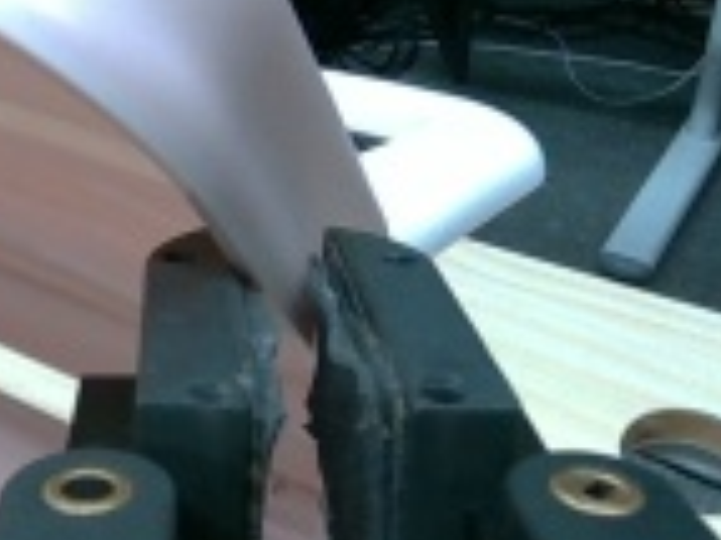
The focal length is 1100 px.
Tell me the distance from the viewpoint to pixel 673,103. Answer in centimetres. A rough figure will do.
186 centimetres.

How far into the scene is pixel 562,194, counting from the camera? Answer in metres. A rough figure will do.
1.65 metres.

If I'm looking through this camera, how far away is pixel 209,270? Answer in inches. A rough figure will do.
4 inches.

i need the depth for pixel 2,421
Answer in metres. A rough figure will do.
0.26 metres.

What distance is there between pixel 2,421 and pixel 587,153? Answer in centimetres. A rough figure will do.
156 centimetres.

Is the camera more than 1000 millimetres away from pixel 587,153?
Yes.

